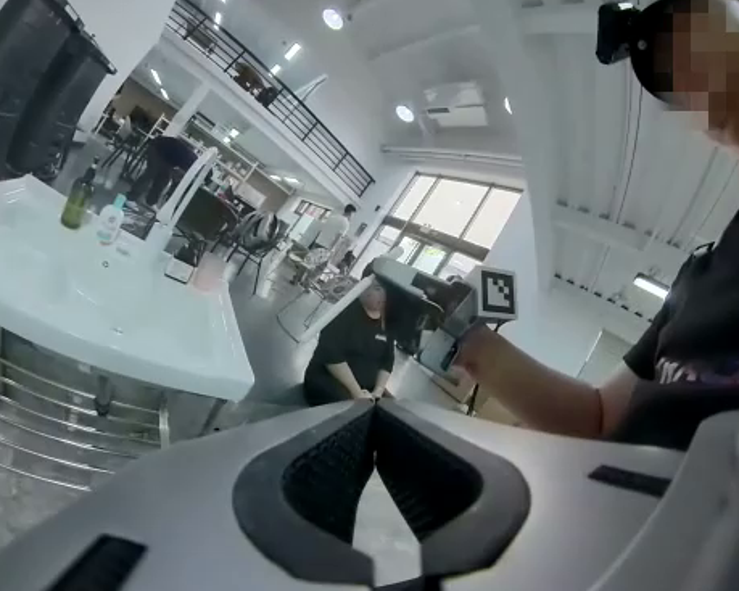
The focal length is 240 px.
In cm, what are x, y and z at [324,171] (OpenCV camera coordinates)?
(-113.5, -309.6, 556.5)

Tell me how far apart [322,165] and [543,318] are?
223.55 inches

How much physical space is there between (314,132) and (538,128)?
5315 mm

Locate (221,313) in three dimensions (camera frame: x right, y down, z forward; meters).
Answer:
(-0.375, 0.050, 0.564)

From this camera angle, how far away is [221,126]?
13.510 feet

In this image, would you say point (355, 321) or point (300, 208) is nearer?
point (355, 321)

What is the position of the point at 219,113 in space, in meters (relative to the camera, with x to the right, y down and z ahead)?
(-3.266, -3.881, 3.932)

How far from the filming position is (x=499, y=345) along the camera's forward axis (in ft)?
0.959

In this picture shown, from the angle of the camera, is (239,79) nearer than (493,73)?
No

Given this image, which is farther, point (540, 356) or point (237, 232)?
point (540, 356)

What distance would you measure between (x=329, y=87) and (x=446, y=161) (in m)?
3.407

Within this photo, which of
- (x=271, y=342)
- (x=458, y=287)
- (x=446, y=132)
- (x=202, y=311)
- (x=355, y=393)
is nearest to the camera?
(x=458, y=287)

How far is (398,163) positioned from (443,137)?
59.82 inches

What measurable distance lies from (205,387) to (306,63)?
6.740 metres

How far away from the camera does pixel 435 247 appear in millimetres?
5133

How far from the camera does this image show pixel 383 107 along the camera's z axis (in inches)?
213.57

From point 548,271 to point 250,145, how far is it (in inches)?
255.05

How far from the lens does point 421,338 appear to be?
0.996 feet

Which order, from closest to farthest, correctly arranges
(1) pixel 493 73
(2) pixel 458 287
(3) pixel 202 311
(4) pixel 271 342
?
(2) pixel 458 287, (3) pixel 202 311, (4) pixel 271 342, (1) pixel 493 73

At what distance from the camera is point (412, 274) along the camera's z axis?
29.5 centimetres

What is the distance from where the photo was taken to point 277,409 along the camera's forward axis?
1.189 metres

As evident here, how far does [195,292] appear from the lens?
1.917 feet

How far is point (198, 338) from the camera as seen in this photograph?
42.2 cm
